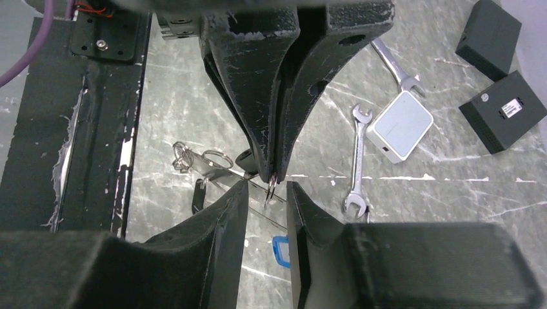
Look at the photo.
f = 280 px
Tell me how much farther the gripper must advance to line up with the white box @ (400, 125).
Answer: about 22.1 cm
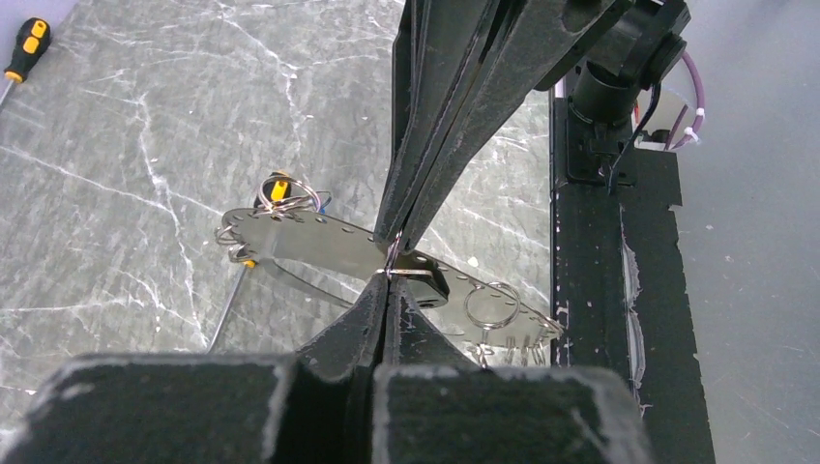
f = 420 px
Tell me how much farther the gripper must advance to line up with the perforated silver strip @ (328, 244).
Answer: about 1.1 cm
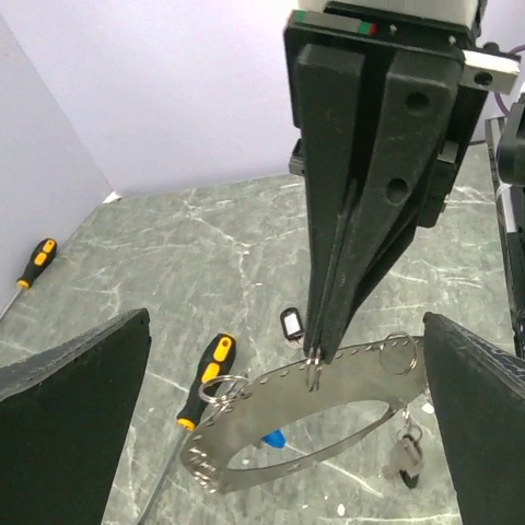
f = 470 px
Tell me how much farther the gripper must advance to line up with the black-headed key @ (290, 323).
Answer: about 19.2 cm
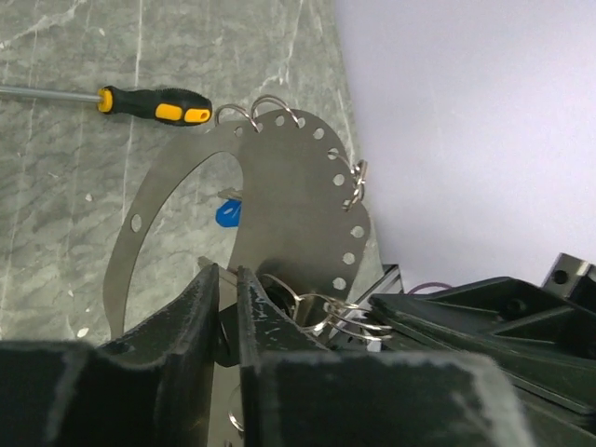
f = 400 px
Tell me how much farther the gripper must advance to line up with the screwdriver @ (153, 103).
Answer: about 19.0 cm
